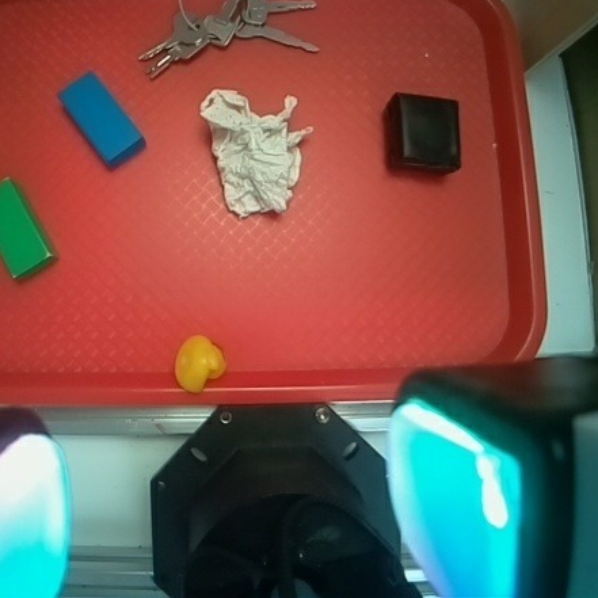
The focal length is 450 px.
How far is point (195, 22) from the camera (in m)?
0.298
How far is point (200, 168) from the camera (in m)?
0.293
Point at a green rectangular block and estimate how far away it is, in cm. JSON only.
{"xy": [12, 229], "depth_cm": 28.0}
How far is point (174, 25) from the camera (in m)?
0.297
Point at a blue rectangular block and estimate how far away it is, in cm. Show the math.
Pixel: (103, 120)
Edge pixels: (73, 83), (129, 158)
Size in pixels = √((129 − 73)² + (158 − 83)²) = 94 px
Physical size ≈ 6.1 cm
Distance = focal length × physical size / size in pixels = 450 × 6.1 / 94 = 29.2 cm
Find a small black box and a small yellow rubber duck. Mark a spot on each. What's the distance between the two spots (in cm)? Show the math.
Small black box: pixel (423, 133), depth ≈ 27.3 cm
Small yellow rubber duck: pixel (200, 362), depth ≈ 26.1 cm
Gap in the image plane ≈ 19.6 cm
Depth gap = 27.3 − 26.1 = 1.2 cm
Total distance = √(gap in the image plane² + depth gap²) = √(19.6² + 1.2²) = 19.6 cm
